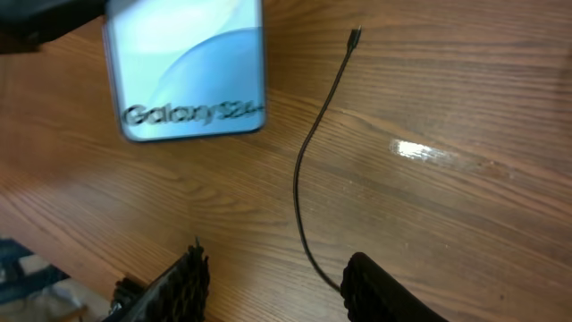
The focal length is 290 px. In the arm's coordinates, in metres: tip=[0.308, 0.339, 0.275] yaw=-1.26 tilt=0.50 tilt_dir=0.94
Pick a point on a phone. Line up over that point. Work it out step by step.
Phone: pixel (185, 44)
Where the gripper would land: (352, 181)
Error right in the image ~ -0.056 m
Error up in the image ~ 0.086 m
Image right, in the arm's axes = (cos(yaw), sin(yaw)) = (cos(-1.26), sin(-1.26)) = (0.306, -0.952)
Image up, in the arm's axes = (-sin(yaw), cos(yaw)) = (0.952, 0.306)
Move = error right * image right + error up * image up = -0.056 * (0.306, -0.952) + 0.086 * (0.952, 0.306) = (0.065, 0.080) m
New position = tip + move = (0.308, 0.339) + (0.065, 0.080) = (0.373, 0.419) m
Distance to move = sqrt(0.065**2 + 0.080**2) = 0.103 m
Lined up already (within 0.02 m)? 0.103 >= 0.02, so no
